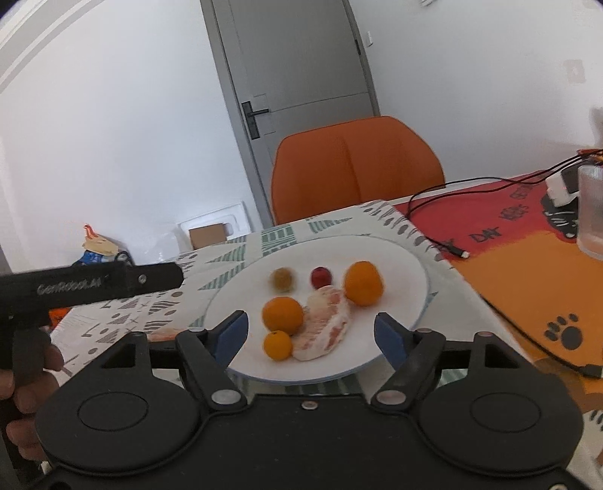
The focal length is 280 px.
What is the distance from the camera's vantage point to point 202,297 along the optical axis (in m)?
0.35

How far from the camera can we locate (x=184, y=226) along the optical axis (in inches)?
65.77

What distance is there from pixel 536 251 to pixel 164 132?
179.3cm

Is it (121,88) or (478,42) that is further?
(121,88)

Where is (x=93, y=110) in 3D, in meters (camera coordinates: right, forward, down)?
(-1.425, 1.263, -0.910)

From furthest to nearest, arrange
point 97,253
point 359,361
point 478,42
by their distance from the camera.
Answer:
point 97,253 > point 478,42 > point 359,361

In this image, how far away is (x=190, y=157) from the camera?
4.989ft

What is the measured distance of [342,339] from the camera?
220mm

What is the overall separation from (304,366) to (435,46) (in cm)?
110.9

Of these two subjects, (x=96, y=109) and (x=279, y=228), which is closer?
(x=279, y=228)

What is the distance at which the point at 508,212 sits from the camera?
359mm

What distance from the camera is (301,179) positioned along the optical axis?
2.313 ft

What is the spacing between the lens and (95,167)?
1.42m

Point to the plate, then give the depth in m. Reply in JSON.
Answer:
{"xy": [411, 264], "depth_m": 0.241}

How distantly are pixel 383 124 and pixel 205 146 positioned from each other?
3.817ft

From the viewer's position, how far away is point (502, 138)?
651 mm

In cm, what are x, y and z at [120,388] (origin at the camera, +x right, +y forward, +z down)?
(-4.6, 5.0, 3.4)
